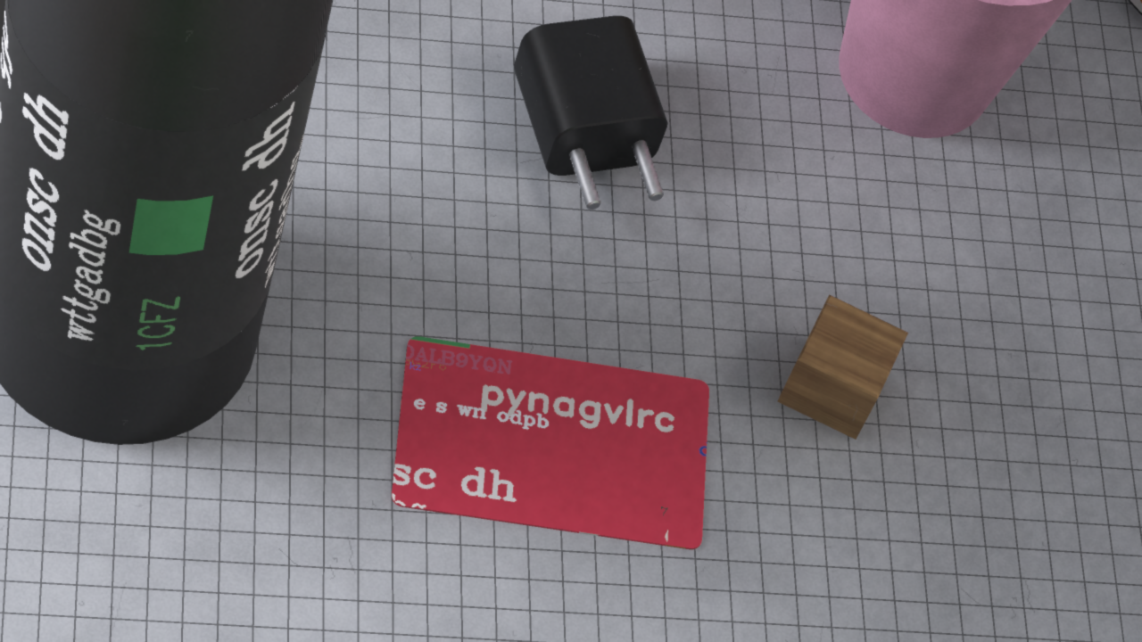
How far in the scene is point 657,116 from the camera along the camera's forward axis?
98.2 cm

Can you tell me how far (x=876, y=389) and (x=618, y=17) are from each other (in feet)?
0.449

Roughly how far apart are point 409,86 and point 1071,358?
8.19 inches

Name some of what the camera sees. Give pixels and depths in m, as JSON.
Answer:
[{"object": "charger", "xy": [591, 100], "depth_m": 0.980}]

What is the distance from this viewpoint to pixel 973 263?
39.67 inches

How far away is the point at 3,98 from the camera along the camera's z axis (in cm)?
83.3

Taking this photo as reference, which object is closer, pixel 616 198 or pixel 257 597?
pixel 257 597

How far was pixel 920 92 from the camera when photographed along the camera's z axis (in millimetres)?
1004

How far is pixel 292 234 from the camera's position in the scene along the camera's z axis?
3.176 feet

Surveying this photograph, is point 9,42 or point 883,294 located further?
point 883,294

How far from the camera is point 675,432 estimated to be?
957 mm

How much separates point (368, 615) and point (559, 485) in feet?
0.222

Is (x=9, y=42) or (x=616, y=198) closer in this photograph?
(x=9, y=42)

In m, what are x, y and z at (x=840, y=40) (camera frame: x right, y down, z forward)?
(0.082, -0.085, 1.041)

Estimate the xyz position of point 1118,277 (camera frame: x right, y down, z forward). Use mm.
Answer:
(161, -13, 1015)

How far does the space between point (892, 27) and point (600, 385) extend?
5.29 inches

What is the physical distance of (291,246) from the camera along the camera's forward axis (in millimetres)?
966

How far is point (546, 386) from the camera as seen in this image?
0.957 metres
